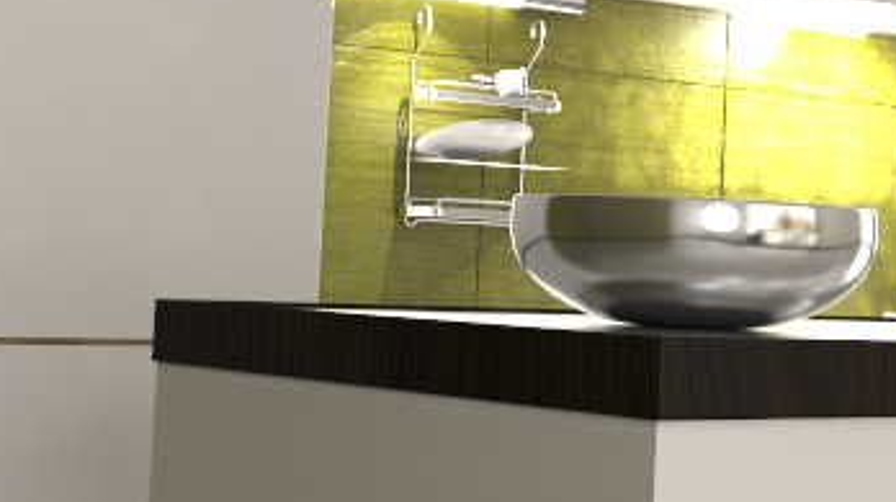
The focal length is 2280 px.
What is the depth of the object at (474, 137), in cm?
353.1
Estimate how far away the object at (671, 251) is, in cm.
194.6
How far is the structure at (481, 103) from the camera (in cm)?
359.1
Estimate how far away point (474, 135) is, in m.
3.504
